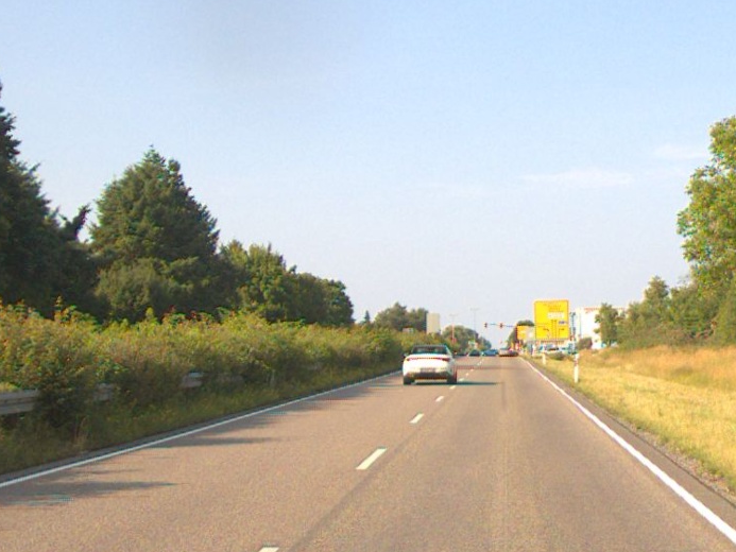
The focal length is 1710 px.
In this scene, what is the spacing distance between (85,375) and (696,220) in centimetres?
3900

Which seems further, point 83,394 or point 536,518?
point 83,394

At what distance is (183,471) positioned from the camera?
20411 millimetres

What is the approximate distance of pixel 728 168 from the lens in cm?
6002

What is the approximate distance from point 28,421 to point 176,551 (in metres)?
11.8

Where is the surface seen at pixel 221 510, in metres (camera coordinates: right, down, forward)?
(-1.32, 2.02, 15.73)

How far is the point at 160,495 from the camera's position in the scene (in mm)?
17091

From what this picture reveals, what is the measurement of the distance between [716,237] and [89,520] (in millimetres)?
51651

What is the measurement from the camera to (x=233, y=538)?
13368 mm

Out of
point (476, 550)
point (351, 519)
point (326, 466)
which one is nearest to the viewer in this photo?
point (476, 550)

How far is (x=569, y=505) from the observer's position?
52.5ft

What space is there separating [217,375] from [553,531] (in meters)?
25.1

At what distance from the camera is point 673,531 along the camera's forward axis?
13.9 m

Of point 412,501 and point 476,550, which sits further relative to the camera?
point 412,501

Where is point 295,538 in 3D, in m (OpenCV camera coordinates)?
(-0.56, 1.95, 13.42)

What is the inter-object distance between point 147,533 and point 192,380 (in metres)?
23.6

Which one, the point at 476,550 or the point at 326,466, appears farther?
the point at 326,466

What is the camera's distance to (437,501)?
1663 centimetres

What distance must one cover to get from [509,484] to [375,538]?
5.26 metres

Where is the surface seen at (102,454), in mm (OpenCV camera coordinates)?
(-3550, 2299, 23551)

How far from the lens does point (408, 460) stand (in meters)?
22.1

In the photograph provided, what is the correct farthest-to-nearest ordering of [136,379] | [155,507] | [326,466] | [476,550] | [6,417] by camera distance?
[136,379] > [6,417] > [326,466] > [155,507] > [476,550]

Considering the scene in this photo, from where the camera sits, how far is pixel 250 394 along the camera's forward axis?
1625 inches
